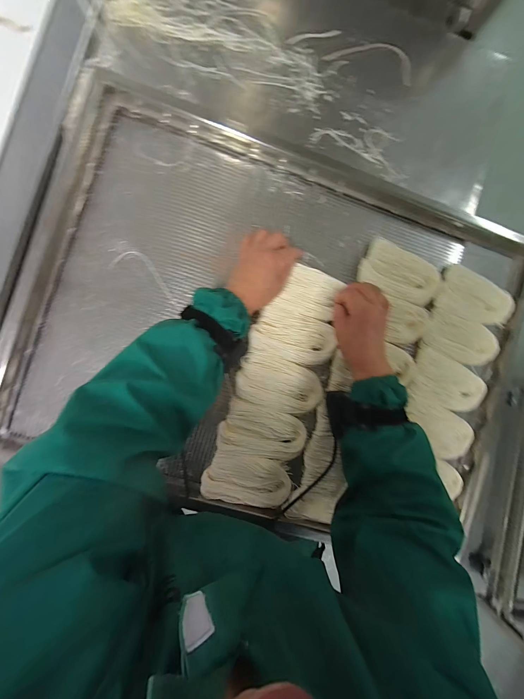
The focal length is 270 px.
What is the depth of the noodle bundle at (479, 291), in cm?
49.3
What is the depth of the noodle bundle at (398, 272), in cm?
47.3
